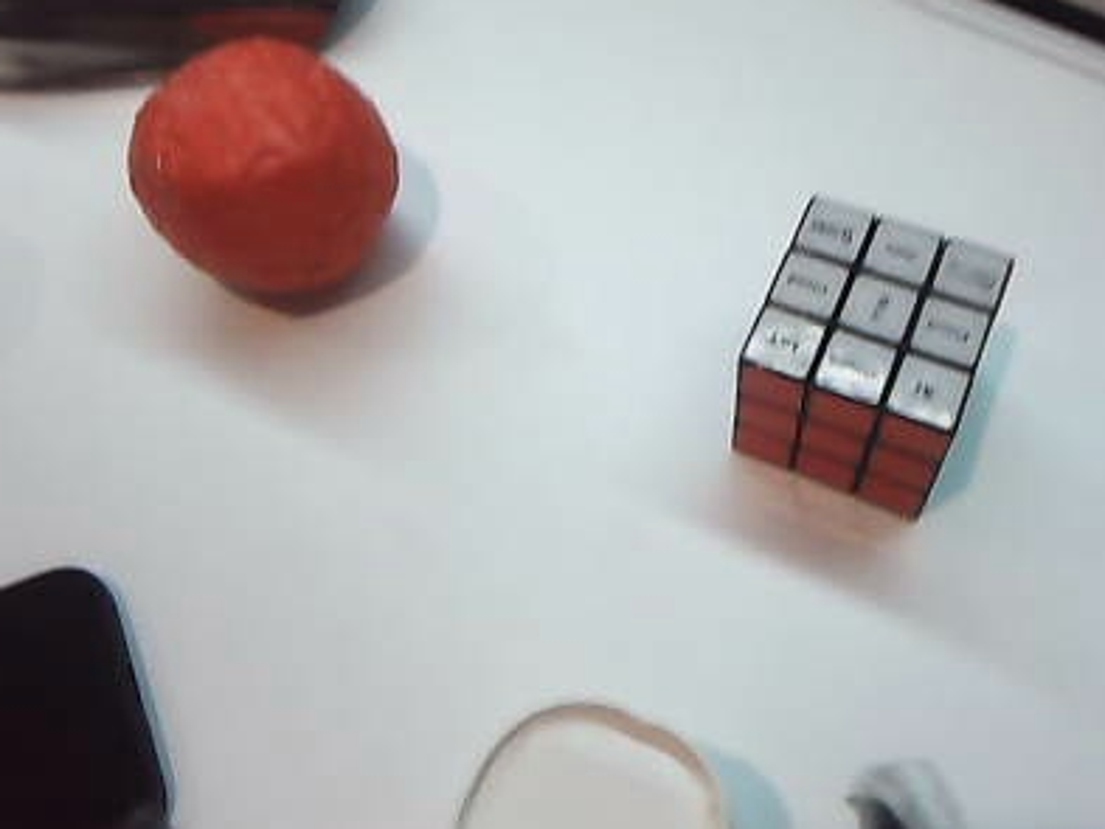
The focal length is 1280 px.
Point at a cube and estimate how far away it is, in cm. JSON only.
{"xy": [864, 347], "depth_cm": 32.8}
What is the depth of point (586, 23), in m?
0.460
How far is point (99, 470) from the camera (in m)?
0.375
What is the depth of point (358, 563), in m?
0.360
